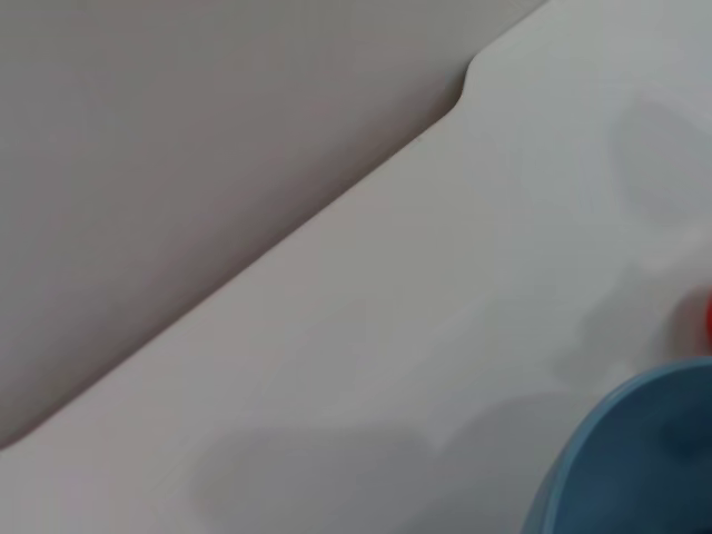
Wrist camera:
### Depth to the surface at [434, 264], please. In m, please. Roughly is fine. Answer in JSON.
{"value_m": 0.36}

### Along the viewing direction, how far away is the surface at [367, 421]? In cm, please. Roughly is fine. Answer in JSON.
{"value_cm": 31}

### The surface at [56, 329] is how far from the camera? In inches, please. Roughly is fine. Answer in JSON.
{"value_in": 13}

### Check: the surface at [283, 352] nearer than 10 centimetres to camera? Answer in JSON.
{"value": false}

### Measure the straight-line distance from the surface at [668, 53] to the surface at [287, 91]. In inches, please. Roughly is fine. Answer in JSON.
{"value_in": 10}

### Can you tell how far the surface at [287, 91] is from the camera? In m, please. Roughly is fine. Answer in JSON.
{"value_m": 0.35}

